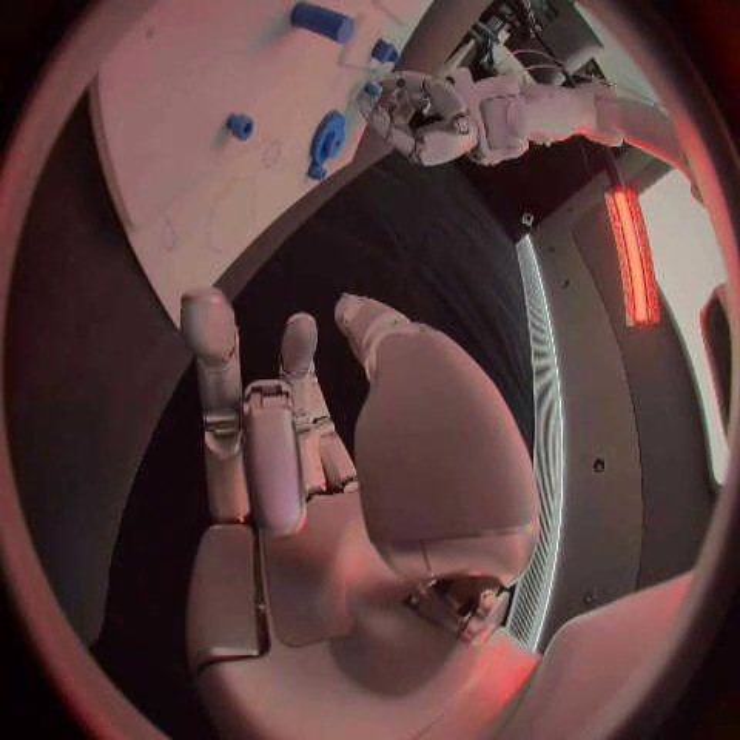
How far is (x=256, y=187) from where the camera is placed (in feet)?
0.529

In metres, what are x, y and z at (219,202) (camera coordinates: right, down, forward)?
(-0.122, -0.113, 0.128)

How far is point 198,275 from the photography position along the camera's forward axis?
0.502ft

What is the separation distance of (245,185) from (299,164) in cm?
9.1

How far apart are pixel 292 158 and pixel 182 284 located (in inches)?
6.25

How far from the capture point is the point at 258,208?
188 mm

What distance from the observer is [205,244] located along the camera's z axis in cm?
14.1

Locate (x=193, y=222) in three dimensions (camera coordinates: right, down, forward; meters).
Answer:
(-0.132, -0.091, 0.113)

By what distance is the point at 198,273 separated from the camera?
5.96 inches

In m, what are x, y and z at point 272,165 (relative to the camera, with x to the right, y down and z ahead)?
(-0.094, -0.166, 0.160)

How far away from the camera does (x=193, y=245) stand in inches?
4.99

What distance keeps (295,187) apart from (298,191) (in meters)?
0.017

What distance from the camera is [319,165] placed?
22.3cm

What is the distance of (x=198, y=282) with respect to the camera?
0.158 meters

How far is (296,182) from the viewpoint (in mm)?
225
